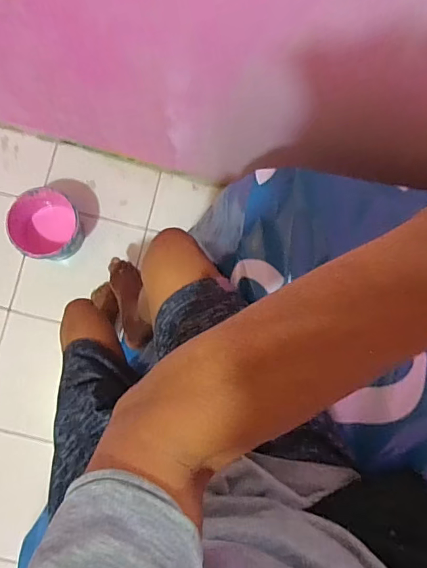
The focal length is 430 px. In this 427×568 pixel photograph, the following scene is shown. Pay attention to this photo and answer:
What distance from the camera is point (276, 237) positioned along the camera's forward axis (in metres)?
0.506

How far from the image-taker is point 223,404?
203 mm

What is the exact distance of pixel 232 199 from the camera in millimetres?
616

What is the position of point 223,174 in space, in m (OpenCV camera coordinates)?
(0.021, -0.291, 1.125)

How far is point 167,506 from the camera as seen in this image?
0.622 feet

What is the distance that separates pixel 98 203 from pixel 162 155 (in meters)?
0.229

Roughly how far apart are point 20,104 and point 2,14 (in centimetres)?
36.7

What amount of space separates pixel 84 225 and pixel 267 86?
0.645 m

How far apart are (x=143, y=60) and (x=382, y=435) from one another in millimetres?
662

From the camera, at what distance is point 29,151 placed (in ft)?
3.759

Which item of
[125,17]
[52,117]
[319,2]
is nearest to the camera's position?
[319,2]

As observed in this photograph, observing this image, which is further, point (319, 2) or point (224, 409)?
point (319, 2)

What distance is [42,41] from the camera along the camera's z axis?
2.323ft

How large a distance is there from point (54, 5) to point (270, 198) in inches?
17.35

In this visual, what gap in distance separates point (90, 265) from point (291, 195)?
0.789 meters

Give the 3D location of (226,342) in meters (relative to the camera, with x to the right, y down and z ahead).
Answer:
(0.005, 0.025, 0.199)

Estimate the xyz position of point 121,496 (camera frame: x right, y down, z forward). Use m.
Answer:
(-0.041, 0.091, 0.189)

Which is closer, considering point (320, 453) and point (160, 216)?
point (320, 453)

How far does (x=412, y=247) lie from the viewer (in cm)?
17.4

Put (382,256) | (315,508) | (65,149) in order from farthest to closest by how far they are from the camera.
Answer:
(65,149), (315,508), (382,256)

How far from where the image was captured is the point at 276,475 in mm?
421

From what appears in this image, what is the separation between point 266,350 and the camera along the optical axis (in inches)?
7.61

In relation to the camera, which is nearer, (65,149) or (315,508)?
(315,508)
